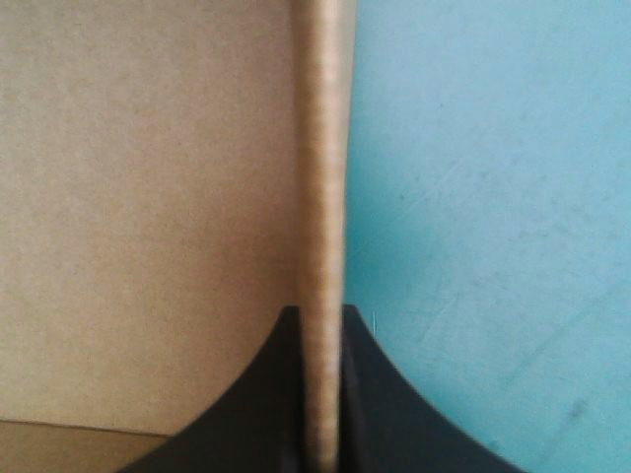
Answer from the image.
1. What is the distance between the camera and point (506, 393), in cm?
21.4 cm
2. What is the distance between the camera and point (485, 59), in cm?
19.4 cm
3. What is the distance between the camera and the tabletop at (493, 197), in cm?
20.2 cm
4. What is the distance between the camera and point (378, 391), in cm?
8.1 cm
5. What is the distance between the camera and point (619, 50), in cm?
19.0 cm
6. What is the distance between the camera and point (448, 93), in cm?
19.7 cm
